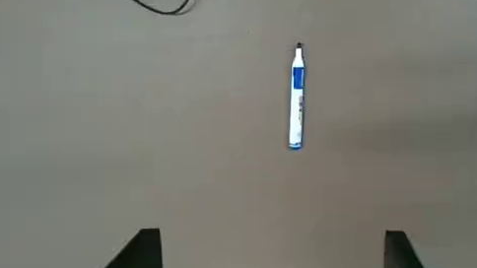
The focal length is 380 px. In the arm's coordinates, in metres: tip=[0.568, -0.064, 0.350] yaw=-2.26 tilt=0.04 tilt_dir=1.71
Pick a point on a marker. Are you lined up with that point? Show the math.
Marker: at (296, 98)
Where the gripper would land: (300, 110)
Error right in the picture ≈ -0.005 m
Error up in the picture ≈ 0.015 m
Picture right, in the arm's axes = (cos(yaw), sin(yaw)) = (cos(-2.26), sin(-2.26)) = (-0.636, -0.772)
Picture up, in the arm's axes = (-sin(yaw), cos(yaw)) = (0.772, -0.636)
Move = error right × picture right + error up × picture up = -0.005 × (-0.636, -0.772) + 0.015 × (0.772, -0.636) = (0.015, -0.006) m
Target = tip + move = (0.568, -0.064) + (0.015, -0.006) = (0.583, -0.070) m
Length of the move = √(0.015² + (-0.006)²) = 0.016 m
Lined up (within 0.02 m)? 0.016 < 0.02, so yes
